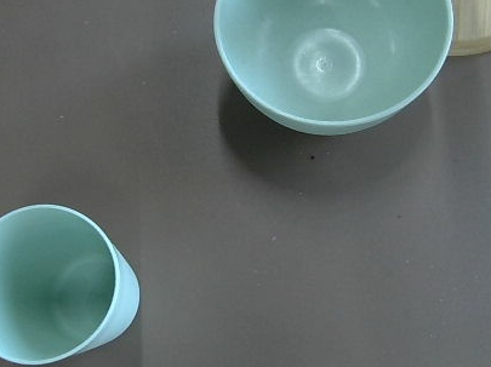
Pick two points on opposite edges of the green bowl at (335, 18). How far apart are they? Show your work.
Real span ≈ 13.2 cm
Edges: (215, 32), (451, 32)
Span in the image = 451 - 215 = 236 px
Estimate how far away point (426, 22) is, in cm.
32.8
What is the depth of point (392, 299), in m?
0.336
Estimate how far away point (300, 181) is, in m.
0.356
